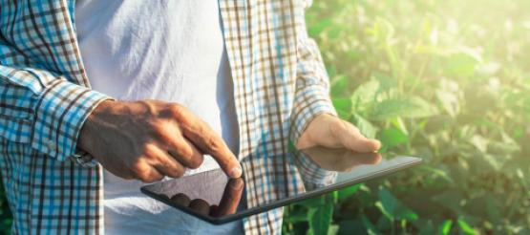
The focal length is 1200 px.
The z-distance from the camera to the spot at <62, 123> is 4ft.
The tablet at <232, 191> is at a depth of 4ft.
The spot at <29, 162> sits 4ft from the camera.
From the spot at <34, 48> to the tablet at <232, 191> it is 1ft.
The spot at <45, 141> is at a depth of 4ft.
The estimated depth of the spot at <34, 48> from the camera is 4ft.
